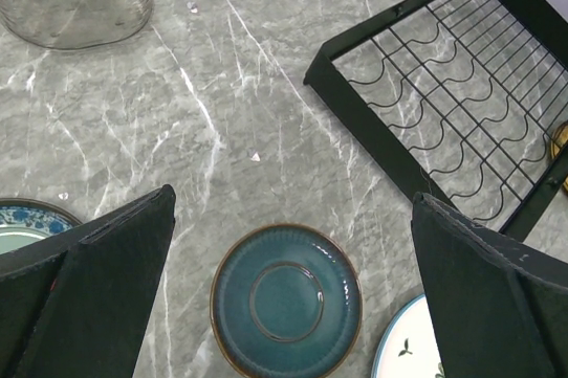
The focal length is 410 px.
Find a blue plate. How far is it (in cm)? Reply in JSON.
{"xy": [285, 297], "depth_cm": 37.6}
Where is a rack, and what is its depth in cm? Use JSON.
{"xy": [453, 85], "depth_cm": 56.8}
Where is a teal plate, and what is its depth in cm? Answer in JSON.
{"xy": [8, 224], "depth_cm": 32.5}
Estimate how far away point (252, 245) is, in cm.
38.0
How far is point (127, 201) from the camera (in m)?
0.369
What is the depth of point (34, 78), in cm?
38.7
